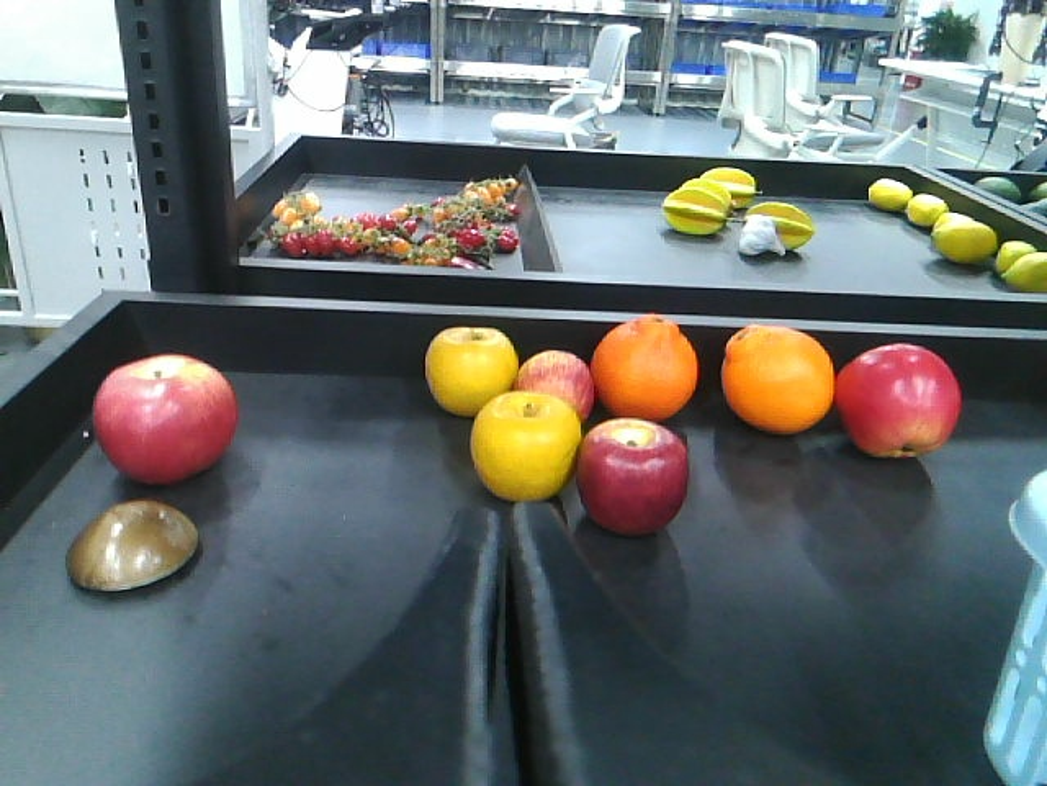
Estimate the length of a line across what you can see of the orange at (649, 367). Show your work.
True span: about 9.2 cm
Endpoints: (591, 367), (697, 367)
Apparent span = 697 - 591 = 106 px
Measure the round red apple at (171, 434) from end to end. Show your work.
True span: about 8.9 cm
Endpoints: (146, 359), (186, 477)
Apparent span = sqrt((186 - 146)^2 + (477 - 359)^2) = 125 px
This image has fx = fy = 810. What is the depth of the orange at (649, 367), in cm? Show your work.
Distance = focal length * true span / apparent span = 810 * 9.2 / 106 = 70.3 cm
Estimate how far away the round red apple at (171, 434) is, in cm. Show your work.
Distance = focal length * true span / apparent span = 810 * 8.9 / 125 = 57.7 cm
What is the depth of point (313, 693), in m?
0.43
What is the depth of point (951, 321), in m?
0.90
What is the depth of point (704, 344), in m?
0.77
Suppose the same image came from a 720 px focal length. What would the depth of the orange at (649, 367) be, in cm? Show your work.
Distance = focal length * true span / apparent span = 720 * 9.2 / 106 = 62.5 cm
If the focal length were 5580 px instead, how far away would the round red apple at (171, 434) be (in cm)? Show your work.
Distance = focal length * true span / apparent span = 5580 * 8.9 / 125 = 397.3 cm
